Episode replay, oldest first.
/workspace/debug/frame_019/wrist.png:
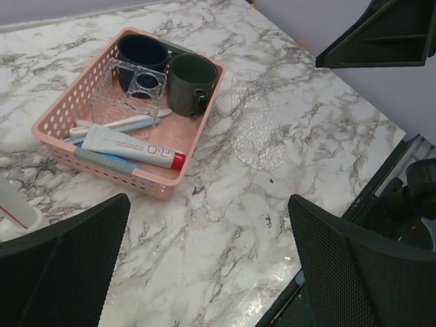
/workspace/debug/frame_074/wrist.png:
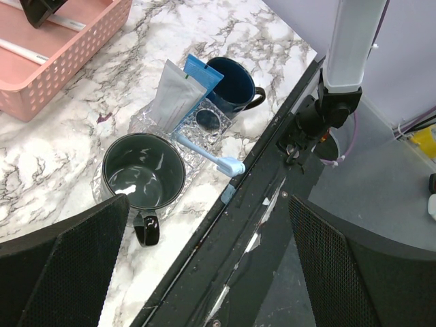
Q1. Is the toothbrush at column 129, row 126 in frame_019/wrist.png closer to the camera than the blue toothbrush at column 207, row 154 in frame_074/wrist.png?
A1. No.

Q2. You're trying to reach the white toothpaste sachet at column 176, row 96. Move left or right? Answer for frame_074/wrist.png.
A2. Left.

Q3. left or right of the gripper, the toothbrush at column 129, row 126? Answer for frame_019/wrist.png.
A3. Left.

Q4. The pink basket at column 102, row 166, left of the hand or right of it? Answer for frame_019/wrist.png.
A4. Left.

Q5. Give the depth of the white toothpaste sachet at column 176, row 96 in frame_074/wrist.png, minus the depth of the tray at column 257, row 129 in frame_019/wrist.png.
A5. -28.2 centimeters.

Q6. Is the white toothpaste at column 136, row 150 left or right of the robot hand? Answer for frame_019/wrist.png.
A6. Left.

